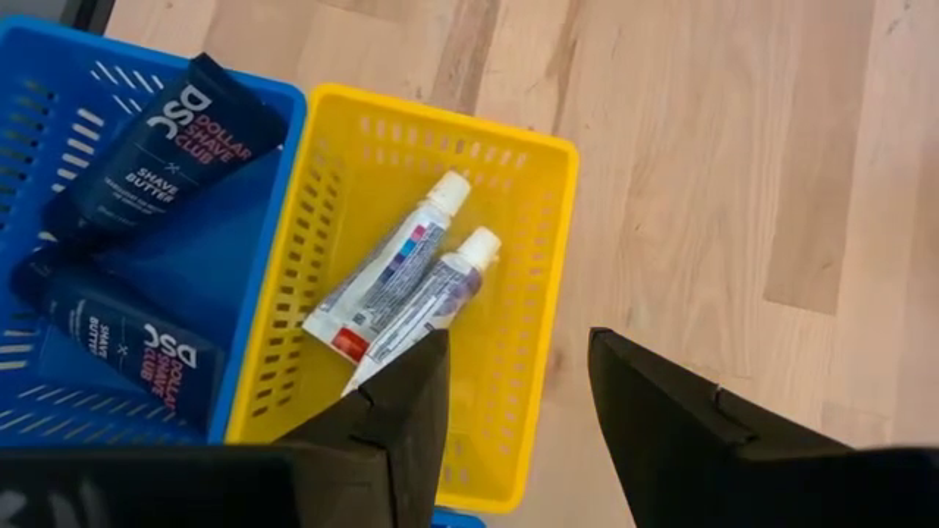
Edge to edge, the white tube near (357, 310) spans 1.0 inches.
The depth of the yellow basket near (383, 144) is 8.6 inches.
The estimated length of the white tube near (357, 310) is 3.9 inches.
